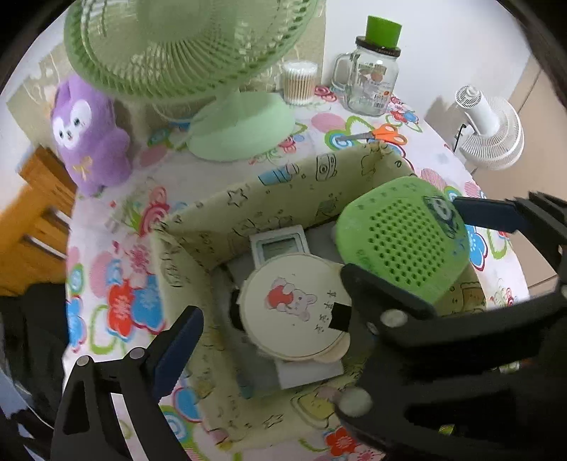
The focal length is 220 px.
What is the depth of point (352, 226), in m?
0.11
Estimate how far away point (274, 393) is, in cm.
14.6
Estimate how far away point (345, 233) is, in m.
0.11
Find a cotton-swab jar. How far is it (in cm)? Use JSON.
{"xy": [300, 74], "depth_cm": 26.4}
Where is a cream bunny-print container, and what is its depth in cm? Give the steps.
Pixel: (288, 298)
Endpoints: (240, 305), (332, 308)
Size in pixels = sqrt((332 - 240)^2 + (308 - 305)^2) = 92 px
Real size ≈ 6.0 cm
Distance from the camera = focal length * real size / size in pixels = 220 * 6.0 / 92 = 14.3 cm
